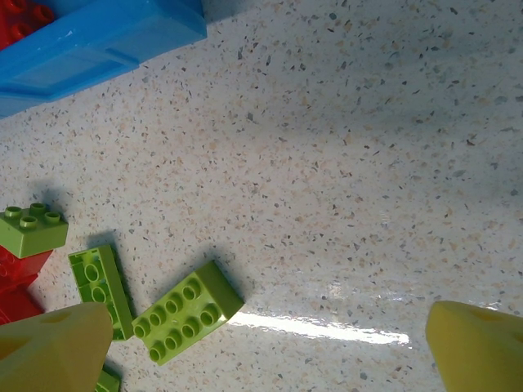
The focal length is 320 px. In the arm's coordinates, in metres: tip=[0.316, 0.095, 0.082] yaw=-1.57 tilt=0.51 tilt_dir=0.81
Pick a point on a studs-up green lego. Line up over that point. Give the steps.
Studs-up green lego: pixel (202, 301)
Where the gripper would land: (322, 251)
Error right in the image ≈ -0.061 m
Error up in the image ≈ -0.029 m
Image right, in the arm's axes = (cos(yaw), sin(yaw)) = (cos(-1.57), sin(-1.57)) = (0.001, -1.000)
Image up, in the arm's axes = (-sin(yaw), cos(yaw)) = (1.000, 0.001)
Move = error right * image right + error up * image up = -0.061 * (0.001, -1.000) + (-0.029) * (1.000, 0.001) = (-0.029, 0.061) m
Goal = tip + move = (0.316, 0.095) + (-0.029, 0.061) = (0.287, 0.156) m
Length of the move = sqrt((-0.029)^2 + 0.061^2) = 0.068 m
Lined up before the move (within 0.02 m)? 0.068 >= 0.02, so no
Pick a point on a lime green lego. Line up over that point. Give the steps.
Lime green lego: pixel (96, 277)
Where the gripper would land: (322, 251)
Error right in the image ≈ -0.152 m
Error up in the image ≈ -0.031 m
Image right, in the arm's axes = (cos(yaw), sin(yaw)) = (cos(-1.57), sin(-1.57)) = (0.001, -1.000)
Image up, in the arm's axes = (-sin(yaw), cos(yaw)) = (1.000, 0.001)
Move = error right * image right + error up * image up = -0.152 * (0.001, -1.000) + (-0.031) * (1.000, 0.001) = (-0.031, 0.152) m
Goal = tip + move = (0.316, 0.095) + (-0.031, 0.152) = (0.285, 0.247) m
Length of the move = sqrt((-0.031)^2 + 0.152^2) = 0.155 m
Lined up before the move (within 0.02 m)? 0.155 >= 0.02, so no
